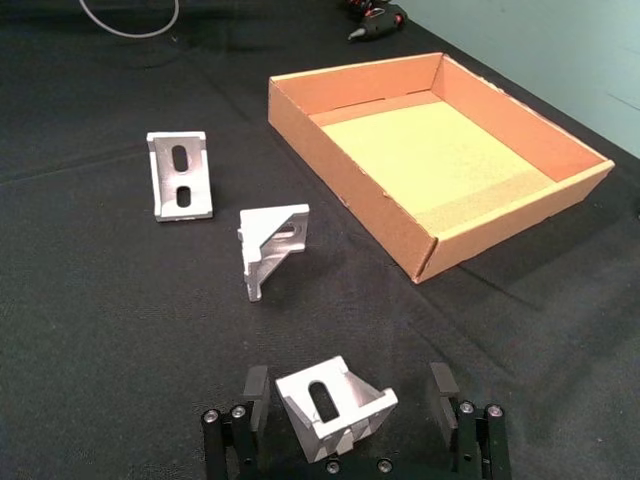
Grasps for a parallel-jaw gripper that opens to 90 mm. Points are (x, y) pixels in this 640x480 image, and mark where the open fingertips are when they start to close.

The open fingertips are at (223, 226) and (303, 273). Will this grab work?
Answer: Yes

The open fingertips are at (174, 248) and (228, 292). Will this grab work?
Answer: No

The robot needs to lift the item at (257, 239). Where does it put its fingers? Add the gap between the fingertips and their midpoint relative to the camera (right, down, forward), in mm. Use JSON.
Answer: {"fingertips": [[229, 233], [291, 269]], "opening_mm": 45, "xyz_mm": [-36, 6, 236]}

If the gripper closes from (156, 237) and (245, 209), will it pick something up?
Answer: No

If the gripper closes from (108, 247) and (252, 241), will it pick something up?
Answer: No

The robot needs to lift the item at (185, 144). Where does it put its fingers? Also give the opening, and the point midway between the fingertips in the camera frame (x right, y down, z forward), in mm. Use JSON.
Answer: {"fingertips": [[136, 184], [225, 179]], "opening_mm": 57, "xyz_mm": [-92, -39, 263]}

